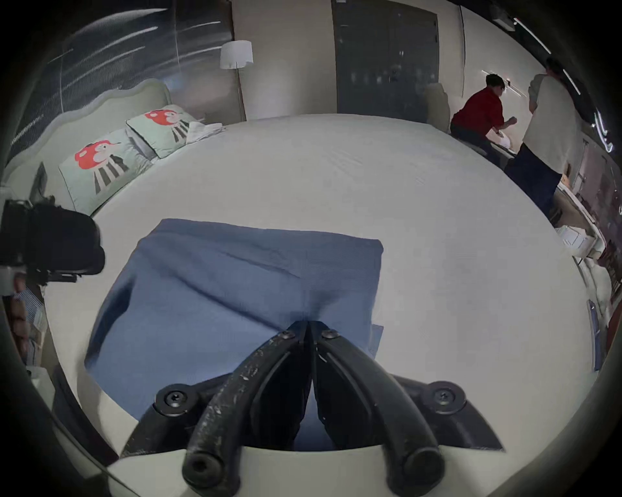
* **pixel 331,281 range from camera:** 13 cm.
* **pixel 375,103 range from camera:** 189 cm.
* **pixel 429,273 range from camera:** 14 cm.
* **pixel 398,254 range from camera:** 16 cm.
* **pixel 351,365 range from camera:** 6 cm.
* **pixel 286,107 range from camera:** 204 cm.
